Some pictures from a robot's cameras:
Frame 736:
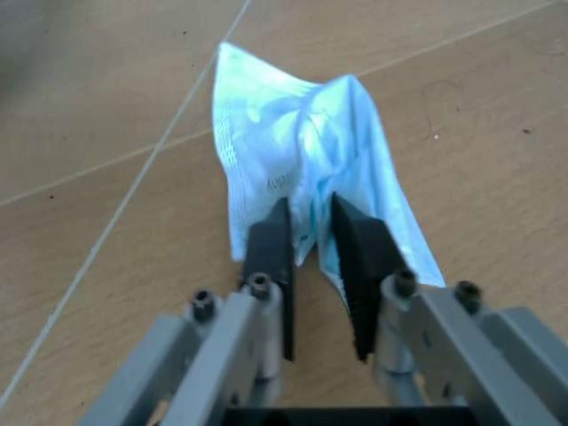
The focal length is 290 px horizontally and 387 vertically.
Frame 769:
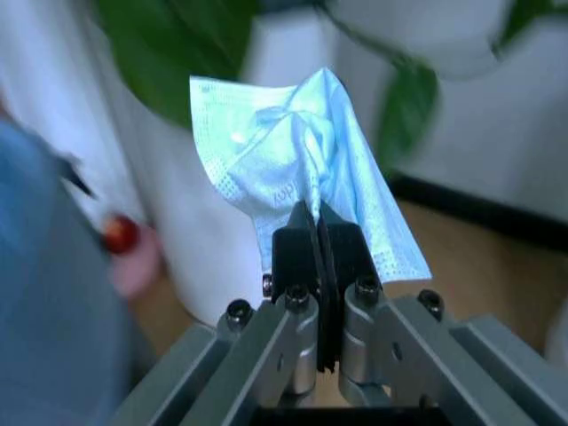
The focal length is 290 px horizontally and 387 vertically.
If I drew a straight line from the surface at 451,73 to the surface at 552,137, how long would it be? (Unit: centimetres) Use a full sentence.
As the crow flies, the surface at 451,73 to the surface at 552,137 is 22.4 cm.
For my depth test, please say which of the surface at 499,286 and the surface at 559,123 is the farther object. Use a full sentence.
From the camera's viewpoint, the farther of the surface at 499,286 and the surface at 559,123 is the surface at 559,123.
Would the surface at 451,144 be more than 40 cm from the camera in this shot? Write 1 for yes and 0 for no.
1
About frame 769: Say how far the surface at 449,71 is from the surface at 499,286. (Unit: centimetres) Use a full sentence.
Measured point to point, the surface at 449,71 and the surface at 499,286 are 36.4 cm apart.
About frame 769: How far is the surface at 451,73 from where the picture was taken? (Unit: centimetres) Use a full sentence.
Relative to the camera, the surface at 451,73 sits at a depth of 63.4 cm.
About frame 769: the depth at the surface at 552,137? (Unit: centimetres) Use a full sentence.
Relative to the camera, the surface at 552,137 sits at a depth of 59.5 cm.
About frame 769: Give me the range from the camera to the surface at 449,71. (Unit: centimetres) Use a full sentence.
The camera is separated from the surface at 449,71 by 63.5 cm.
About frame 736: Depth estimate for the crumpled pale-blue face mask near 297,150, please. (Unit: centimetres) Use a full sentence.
The crumpled pale-blue face mask near 297,150 lies at roughly 13.4 cm from the camera.
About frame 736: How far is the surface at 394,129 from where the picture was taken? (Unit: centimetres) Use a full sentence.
In camera coordinates, the surface at 394,129 has a depth of 16.3 cm.
